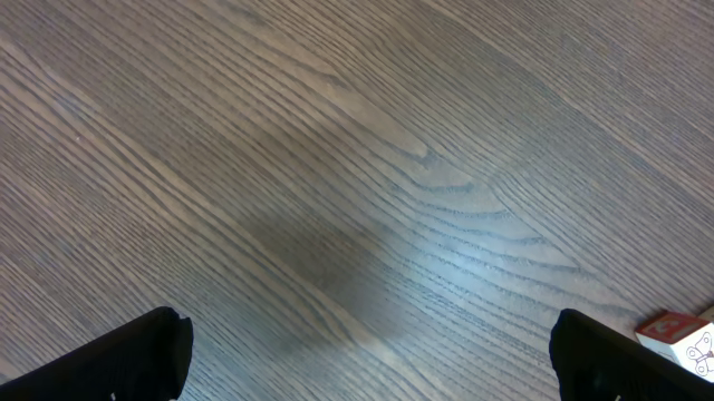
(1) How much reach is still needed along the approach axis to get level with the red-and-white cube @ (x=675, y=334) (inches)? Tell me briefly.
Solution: 3.7 in ahead.
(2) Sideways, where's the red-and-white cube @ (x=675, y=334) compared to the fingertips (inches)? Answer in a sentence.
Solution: I'd say 7.8 in right.
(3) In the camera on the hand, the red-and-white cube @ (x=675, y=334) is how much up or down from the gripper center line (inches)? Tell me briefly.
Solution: 4.0 in down.
